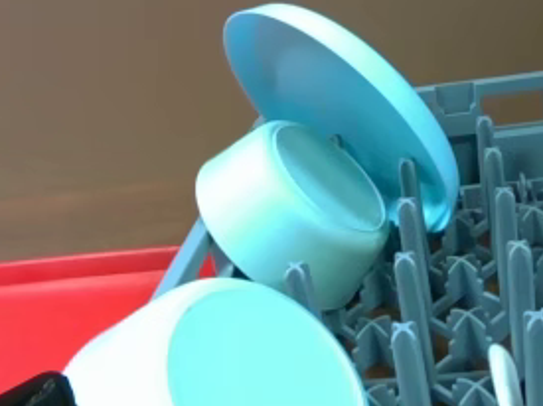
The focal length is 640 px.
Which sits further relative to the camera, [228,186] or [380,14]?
[380,14]

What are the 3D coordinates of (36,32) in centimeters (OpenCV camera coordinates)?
(-21.4, -16.0, 63.4)

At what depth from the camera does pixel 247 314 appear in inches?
9.84

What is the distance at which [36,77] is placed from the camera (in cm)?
65.6

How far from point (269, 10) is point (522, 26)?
0.303 metres

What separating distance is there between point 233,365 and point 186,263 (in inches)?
3.93

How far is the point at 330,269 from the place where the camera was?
0.345m

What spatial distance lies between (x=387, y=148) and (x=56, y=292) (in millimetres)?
292

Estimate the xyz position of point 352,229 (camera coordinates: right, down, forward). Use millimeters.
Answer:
(45, 14, 345)

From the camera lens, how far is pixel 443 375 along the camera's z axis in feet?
1.071

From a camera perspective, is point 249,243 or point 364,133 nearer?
point 249,243

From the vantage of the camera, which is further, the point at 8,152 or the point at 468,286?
the point at 8,152

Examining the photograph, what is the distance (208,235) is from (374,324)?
10.1 centimetres

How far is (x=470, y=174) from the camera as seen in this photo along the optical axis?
1.597 ft

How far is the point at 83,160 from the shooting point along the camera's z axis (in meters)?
0.692

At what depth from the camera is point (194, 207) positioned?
24.10 inches

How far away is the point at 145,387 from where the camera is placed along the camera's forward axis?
211 mm

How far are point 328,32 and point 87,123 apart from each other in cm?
40.2

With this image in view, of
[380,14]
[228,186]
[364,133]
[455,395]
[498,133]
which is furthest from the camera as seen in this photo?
[380,14]

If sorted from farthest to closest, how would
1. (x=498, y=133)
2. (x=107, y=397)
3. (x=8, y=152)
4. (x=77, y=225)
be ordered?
1. (x=8, y=152)
2. (x=77, y=225)
3. (x=498, y=133)
4. (x=107, y=397)

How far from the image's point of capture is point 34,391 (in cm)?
9.2

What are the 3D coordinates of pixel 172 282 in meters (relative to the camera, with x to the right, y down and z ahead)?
(-0.043, 0.036, 0.309)

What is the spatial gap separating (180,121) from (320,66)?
1.043 feet
